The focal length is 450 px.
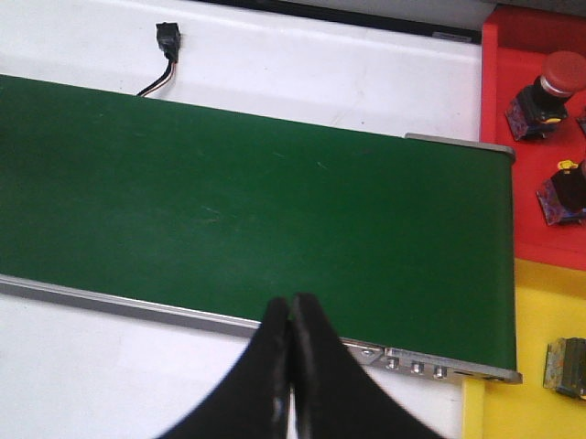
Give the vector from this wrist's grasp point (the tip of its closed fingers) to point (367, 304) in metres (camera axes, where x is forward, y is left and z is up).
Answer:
(0.160, -0.044, -0.026)

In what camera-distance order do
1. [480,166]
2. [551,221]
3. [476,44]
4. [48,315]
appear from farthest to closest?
[476,44] > [551,221] > [48,315] > [480,166]

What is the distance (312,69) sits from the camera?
43.9 cm

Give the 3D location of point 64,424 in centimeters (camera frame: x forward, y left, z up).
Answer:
(30.9, 15.3, -14.7)

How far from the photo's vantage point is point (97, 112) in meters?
0.331

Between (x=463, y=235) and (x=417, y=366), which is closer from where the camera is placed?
(x=417, y=366)

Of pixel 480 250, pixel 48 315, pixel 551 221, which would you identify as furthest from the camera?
pixel 551 221

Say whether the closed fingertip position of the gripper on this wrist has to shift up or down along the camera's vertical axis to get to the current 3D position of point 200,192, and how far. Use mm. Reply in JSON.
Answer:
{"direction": "up", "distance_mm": 43}

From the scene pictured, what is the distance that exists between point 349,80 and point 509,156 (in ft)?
0.566

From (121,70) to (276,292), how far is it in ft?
0.946

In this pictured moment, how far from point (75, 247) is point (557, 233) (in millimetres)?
360

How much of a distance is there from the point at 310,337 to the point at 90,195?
0.844 ft

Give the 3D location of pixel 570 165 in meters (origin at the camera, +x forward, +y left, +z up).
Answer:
(0.350, -0.216, 0.034)

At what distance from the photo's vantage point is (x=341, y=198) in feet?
1.003

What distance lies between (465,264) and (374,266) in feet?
0.191

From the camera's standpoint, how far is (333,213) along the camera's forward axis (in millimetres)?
301

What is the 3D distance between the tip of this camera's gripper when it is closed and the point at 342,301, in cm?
16.5

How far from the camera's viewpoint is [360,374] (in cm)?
7.7

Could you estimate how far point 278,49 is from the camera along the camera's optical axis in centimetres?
45.0

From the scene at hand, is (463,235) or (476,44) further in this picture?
(476,44)

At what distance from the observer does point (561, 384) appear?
29.9cm

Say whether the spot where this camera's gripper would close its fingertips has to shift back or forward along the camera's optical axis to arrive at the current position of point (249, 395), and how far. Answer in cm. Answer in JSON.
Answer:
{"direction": "back", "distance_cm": 4.6}

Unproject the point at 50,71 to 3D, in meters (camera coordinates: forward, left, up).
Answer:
(0.438, 0.230, 0.132)

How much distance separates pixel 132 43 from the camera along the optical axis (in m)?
0.452

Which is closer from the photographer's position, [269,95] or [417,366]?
[417,366]

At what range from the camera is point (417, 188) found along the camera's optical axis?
0.309m

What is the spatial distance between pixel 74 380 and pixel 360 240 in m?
0.224
